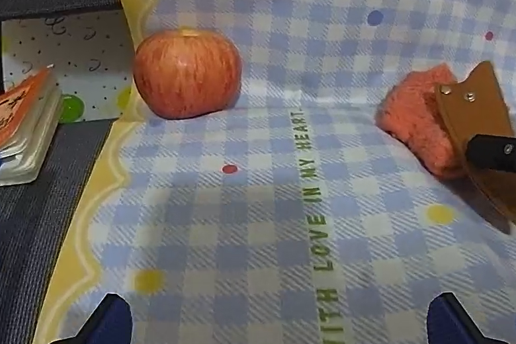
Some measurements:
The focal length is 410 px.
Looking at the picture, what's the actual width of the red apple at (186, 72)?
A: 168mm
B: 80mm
B
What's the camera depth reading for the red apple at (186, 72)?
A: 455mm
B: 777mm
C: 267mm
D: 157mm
C
